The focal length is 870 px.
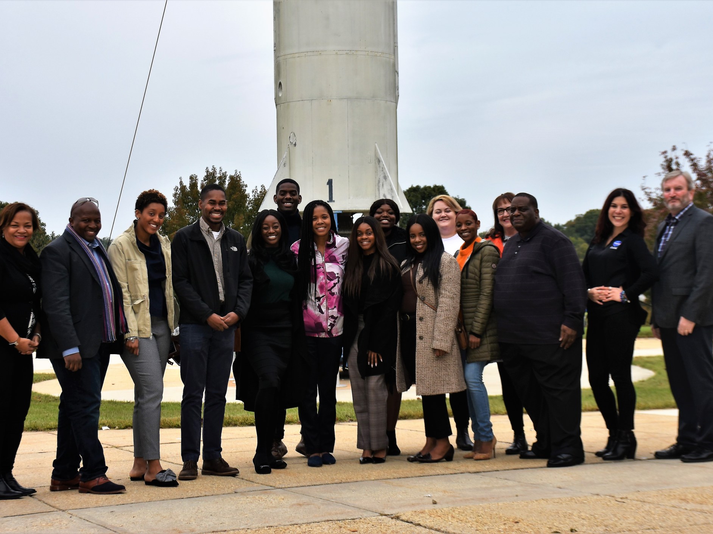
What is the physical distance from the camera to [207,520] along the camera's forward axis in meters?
4.64

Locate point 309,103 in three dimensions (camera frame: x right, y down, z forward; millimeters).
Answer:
(-738, -2585, 13683)

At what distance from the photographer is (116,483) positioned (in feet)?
18.3

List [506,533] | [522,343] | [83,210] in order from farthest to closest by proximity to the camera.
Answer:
[522,343] > [83,210] > [506,533]

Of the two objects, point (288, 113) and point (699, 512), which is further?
point (288, 113)

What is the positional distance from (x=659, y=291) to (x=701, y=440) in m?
1.19

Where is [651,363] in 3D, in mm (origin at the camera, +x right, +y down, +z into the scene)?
(5862, 1923, 17255)

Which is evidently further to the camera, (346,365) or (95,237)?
(346,365)

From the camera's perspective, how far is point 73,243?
558cm

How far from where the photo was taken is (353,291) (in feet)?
21.9

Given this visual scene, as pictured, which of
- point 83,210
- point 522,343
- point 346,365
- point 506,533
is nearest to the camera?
point 506,533

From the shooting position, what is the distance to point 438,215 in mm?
7450

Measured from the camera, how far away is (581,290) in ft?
21.4

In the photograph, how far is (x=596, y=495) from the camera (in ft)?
17.4

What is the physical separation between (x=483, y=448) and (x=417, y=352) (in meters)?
0.93

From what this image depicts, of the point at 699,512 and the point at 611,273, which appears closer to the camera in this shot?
the point at 699,512

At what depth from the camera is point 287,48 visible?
1371cm

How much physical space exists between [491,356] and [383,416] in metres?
0.96

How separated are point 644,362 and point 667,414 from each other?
285 inches

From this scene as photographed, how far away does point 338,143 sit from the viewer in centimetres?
1375

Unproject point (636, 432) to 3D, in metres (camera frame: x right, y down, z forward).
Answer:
(2.72, 1.60, 8.43)

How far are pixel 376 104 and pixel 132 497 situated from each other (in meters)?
9.54

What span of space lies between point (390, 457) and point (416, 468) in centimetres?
67
